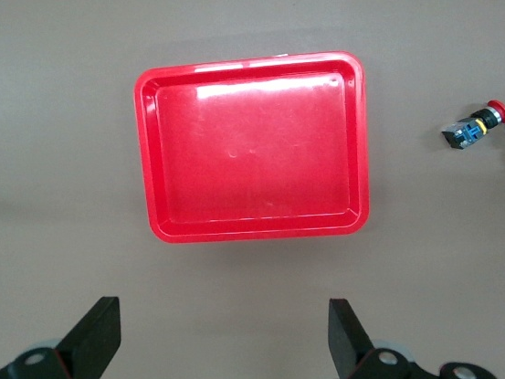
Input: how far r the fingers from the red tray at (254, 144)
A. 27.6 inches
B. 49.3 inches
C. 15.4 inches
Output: C
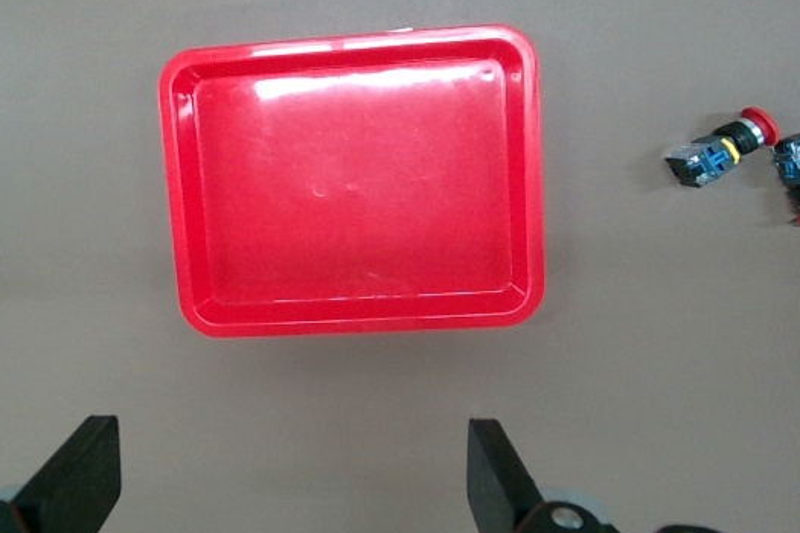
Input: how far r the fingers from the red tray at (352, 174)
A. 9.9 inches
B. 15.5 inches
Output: B
